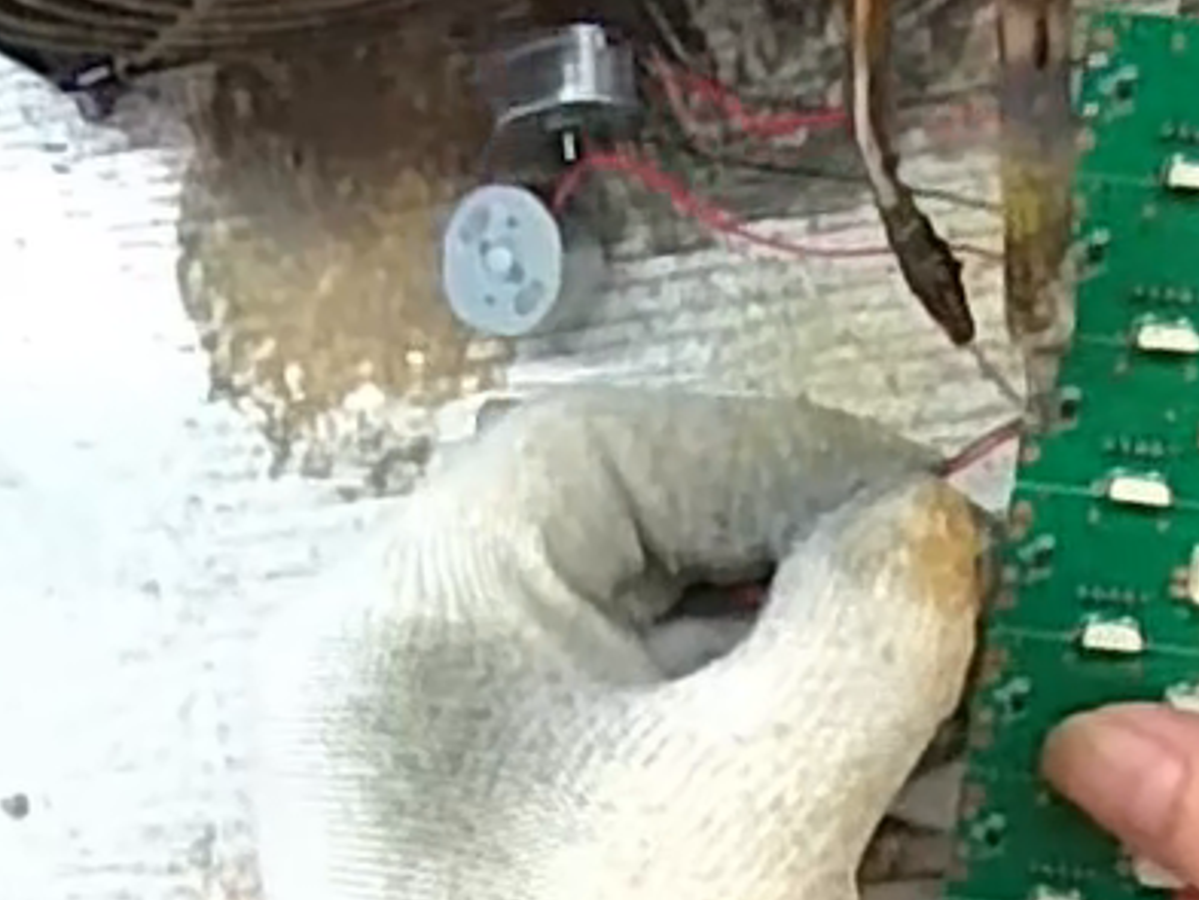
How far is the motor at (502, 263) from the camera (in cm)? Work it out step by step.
Opposite edges: (502, 182), (502, 342)
True size: about 2.6 cm
Apparent size = 342 - 182 = 160 px
Focal length: about 1980 px
Depth = focal length * true size / apparent size = 1980 * 2.6 / 160 = 32.2 cm
